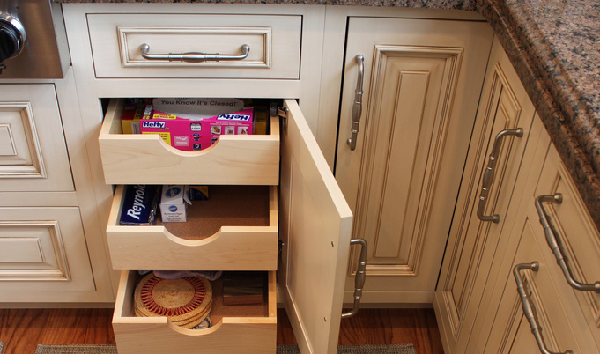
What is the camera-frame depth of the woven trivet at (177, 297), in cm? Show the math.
Opposite edges: (133, 296), (212, 303)
Real size parallel to the image plane ≈ 17.4 cm
Size in pixels = √((212 - 133)² + (303 - 296)²) = 79 px
Focal length ≈ 580 px
Distance = focal length × real size / size in pixels = 580 × 17.4 / 79 = 127.7 cm
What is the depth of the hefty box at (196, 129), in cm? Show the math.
Opposite edges: (140, 131), (253, 129)
Real size parallel to the image plane ≈ 22.3 cm
Size in pixels = √((253 - 140)² + (131 - 129)²) = 113 px
Distance = focal length × real size / size in pixels = 580 × 22.3 / 113 = 114.5 cm
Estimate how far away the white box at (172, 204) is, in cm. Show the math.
Opposite edges: (172, 185), (172, 222)
Real size parallel to the image plane ≈ 8.0 cm
Size in pixels = 222 - 185 = 37 px
Distance = focal length × real size / size in pixels = 580 × 8.0 / 37 = 125.4 cm
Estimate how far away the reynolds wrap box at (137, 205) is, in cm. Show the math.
Opposite edges: (122, 205), (158, 205)
Real size parallel to the image plane ≈ 7.6 cm
Size in pixels = 158 - 122 = 36 px
Distance = focal length × real size / size in pixels = 580 × 7.6 / 36 = 122.4 cm
